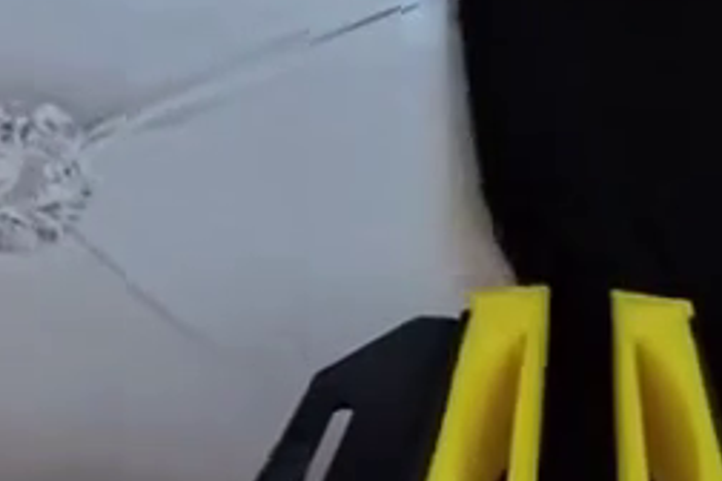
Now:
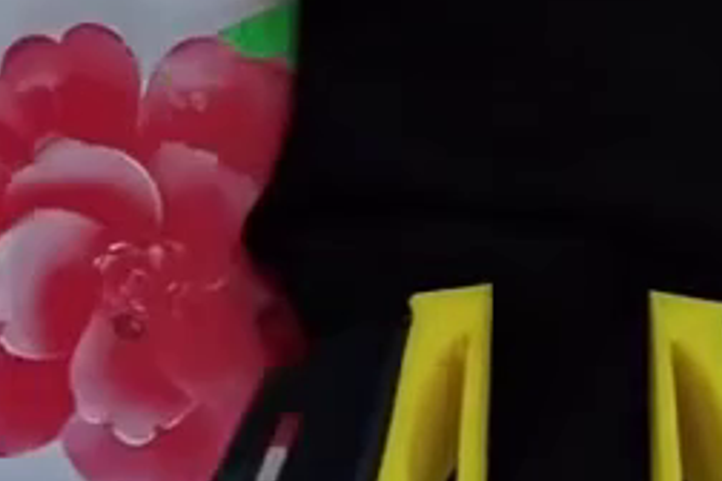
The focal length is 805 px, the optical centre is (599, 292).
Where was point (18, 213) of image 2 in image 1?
out of view
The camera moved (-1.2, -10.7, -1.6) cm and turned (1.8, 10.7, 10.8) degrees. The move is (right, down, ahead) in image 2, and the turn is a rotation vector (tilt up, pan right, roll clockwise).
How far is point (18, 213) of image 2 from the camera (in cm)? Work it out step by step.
Match in image 1: out of view, so can't triangulate
Depth ≈ 18.2 cm
